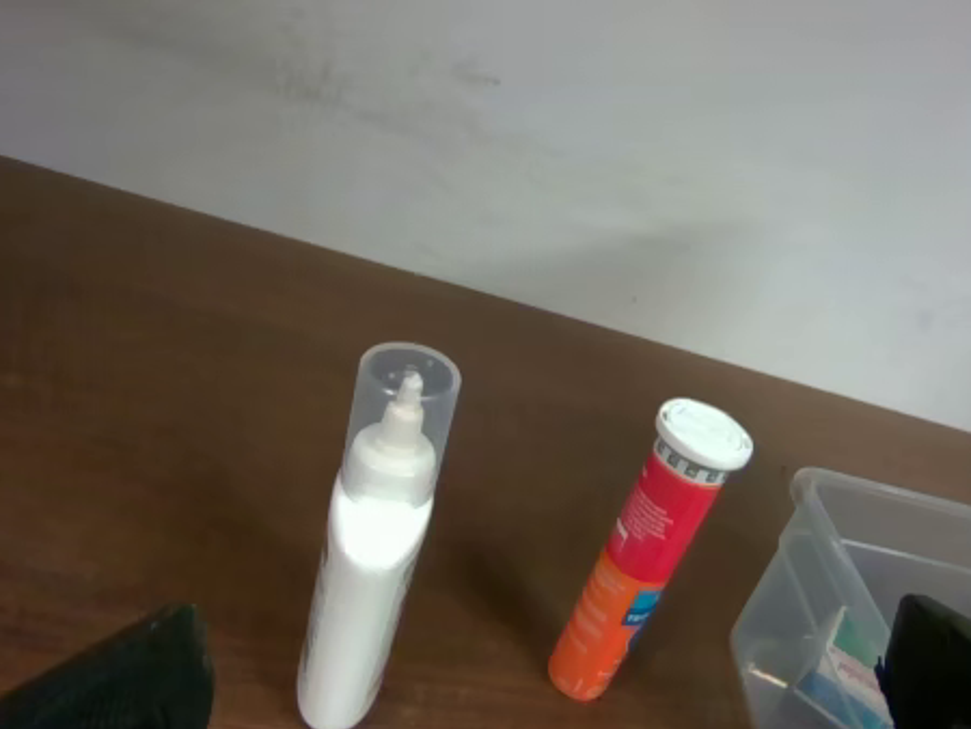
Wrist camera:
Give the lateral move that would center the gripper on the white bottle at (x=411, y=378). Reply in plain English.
4.0 centimeters to the left, roughly.

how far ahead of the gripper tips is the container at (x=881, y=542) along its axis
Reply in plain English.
About 19.2 centimeters along the axis.

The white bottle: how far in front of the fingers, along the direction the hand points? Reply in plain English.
11.1 centimeters from the fingertips.

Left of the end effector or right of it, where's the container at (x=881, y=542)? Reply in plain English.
right

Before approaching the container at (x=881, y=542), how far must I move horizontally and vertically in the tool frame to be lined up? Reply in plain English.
It's 15.4 centimeters to the right and 13.6 centimeters down in the gripper's frame.

